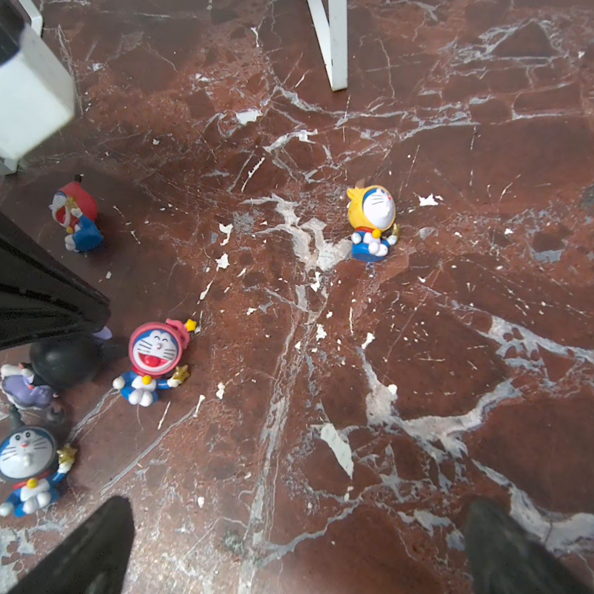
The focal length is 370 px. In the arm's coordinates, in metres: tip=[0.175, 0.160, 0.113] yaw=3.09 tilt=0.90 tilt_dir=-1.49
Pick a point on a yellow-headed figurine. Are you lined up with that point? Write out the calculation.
Yellow-headed figurine: at (371, 207)
Going straight down, the gripper lands at: (325, 497)
Gap right in the picture ≈ 0.036 m
Gap up in the picture ≈ 0.145 m
Picture right, in the arm's axes = (cos(yaw), sin(yaw)) = (cos(3.09), sin(3.09)) = (-0.999, 0.052)
Picture up, in the arm's axes = (-sin(yaw), cos(yaw)) = (-0.052, -0.999)
Move = gap right * picture right + gap up * picture up = 0.036 * (-0.999, 0.052) + 0.145 * (-0.052, -0.999) = (-0.044, -0.143) m
Goal = tip + move = (0.175, 0.160) + (-0.044, -0.143) = (0.131, 0.017) m
Distance to move = sqrt((-0.044)^2 + (-0.143)^2) = 0.150 m
Lined up (within 0.02 m)? 0.150 >= 0.02, so no
